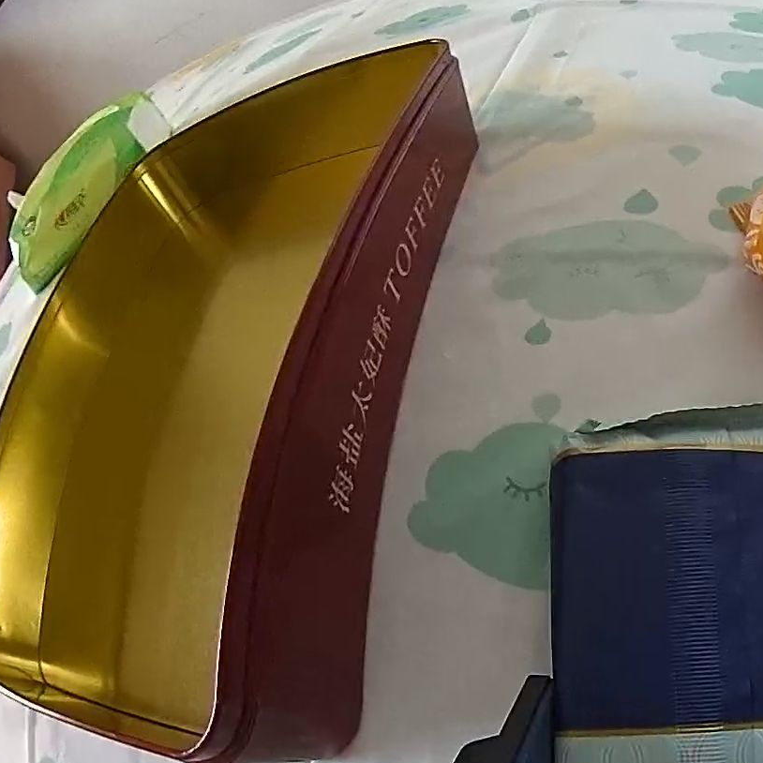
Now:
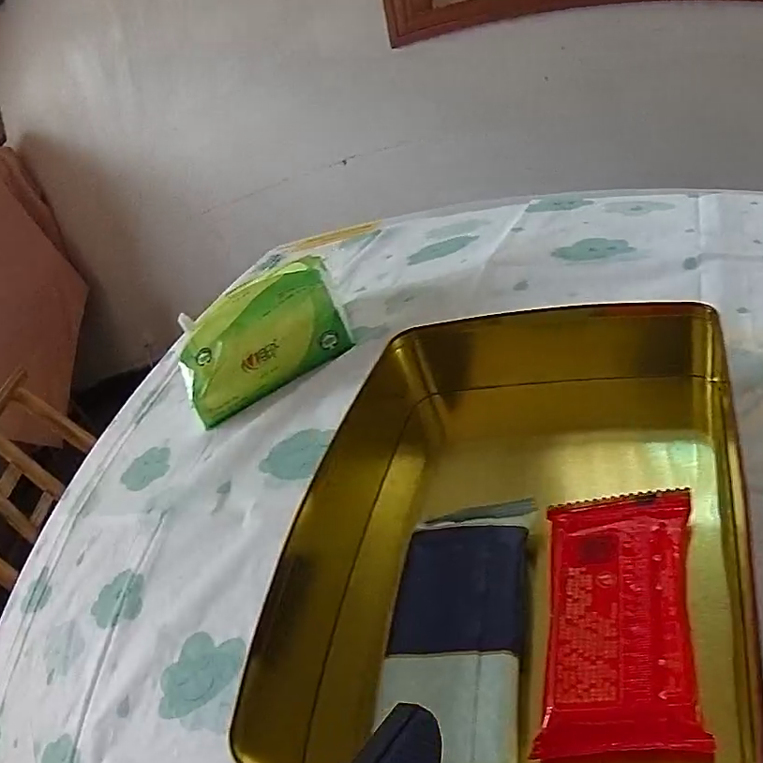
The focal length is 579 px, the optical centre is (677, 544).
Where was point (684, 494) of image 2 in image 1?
hidden
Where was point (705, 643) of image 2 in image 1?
hidden
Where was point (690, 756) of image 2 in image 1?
hidden
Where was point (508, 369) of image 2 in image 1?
[251, 163]
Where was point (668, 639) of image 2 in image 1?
hidden
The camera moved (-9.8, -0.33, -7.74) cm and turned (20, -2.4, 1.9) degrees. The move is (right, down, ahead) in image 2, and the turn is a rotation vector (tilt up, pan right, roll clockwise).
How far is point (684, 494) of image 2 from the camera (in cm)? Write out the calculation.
Same point in image 1: hidden, so can't triangulate
Depth by eye ≈ 24.6 cm
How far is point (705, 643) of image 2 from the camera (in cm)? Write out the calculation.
Same point in image 1: hidden, so can't triangulate
Depth by eye ≈ 21.8 cm
